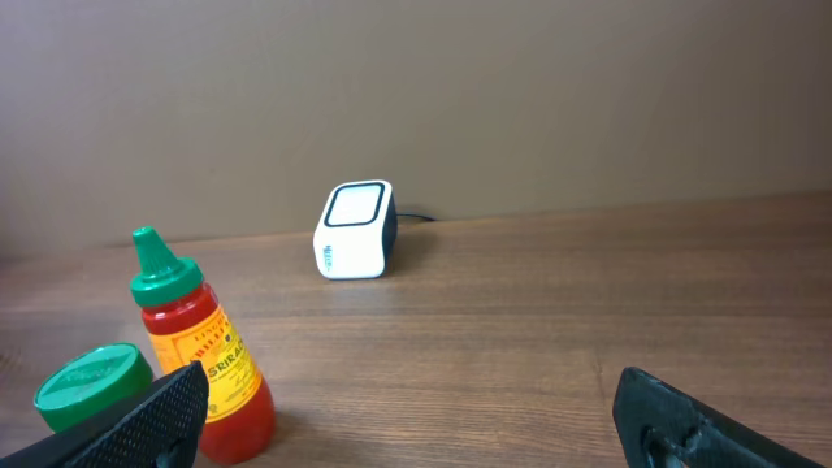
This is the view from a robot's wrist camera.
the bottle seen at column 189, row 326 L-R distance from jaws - left 6 in
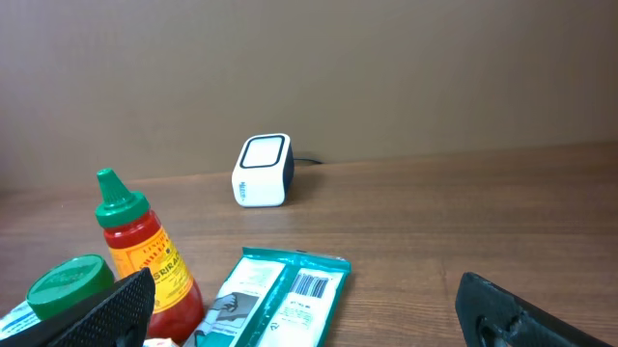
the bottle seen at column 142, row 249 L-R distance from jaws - left 5 in
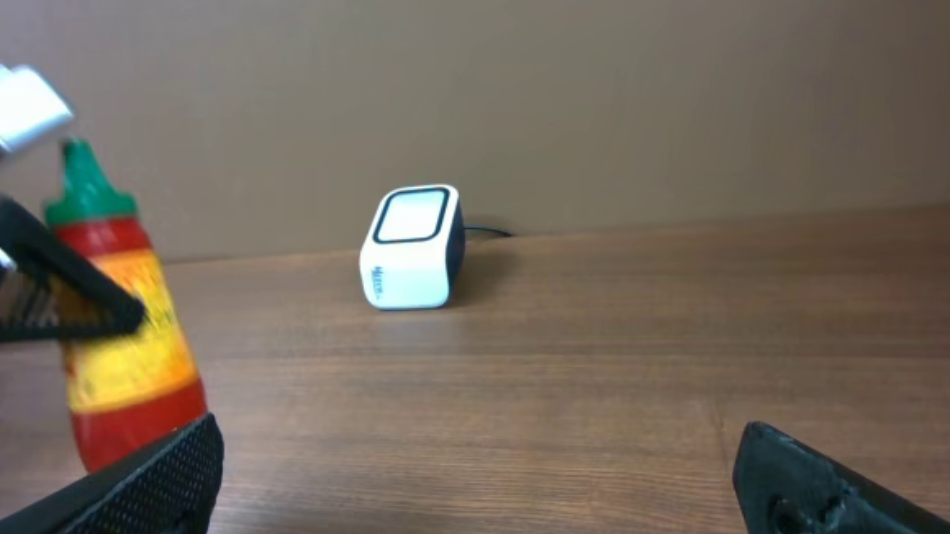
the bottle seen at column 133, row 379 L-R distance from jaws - left 6 in
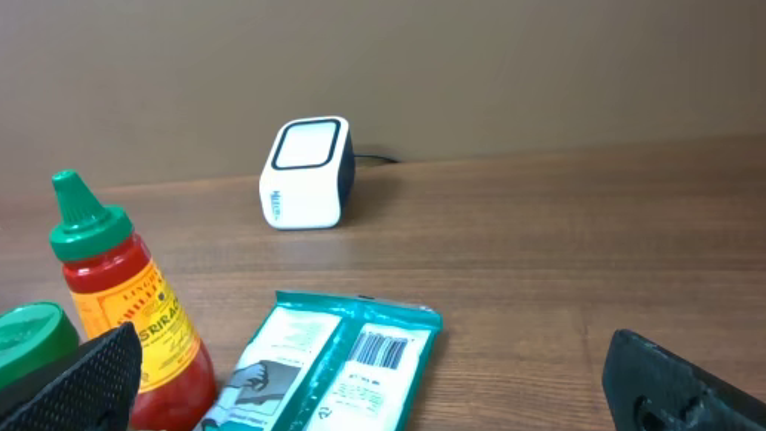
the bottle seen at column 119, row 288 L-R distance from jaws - left 6 in
